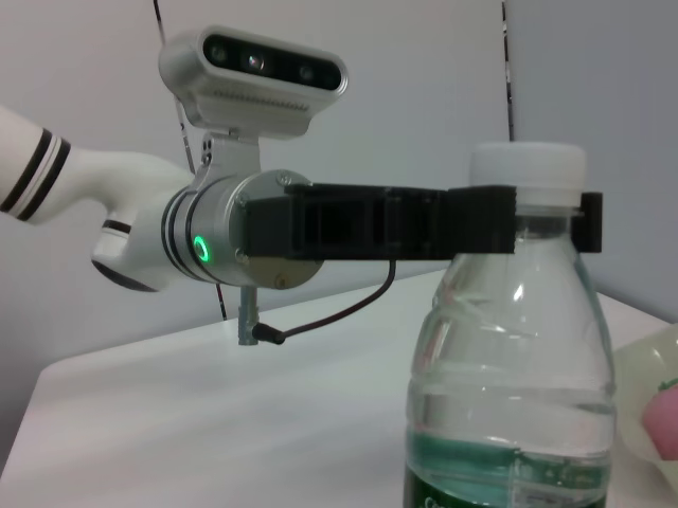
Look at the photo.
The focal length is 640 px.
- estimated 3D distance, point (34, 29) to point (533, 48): 54.2cm
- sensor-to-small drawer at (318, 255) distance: Not in the image
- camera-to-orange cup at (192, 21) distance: Not in this picture
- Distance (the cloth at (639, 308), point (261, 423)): No cloth in this image
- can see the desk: Yes
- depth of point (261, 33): 71.8cm
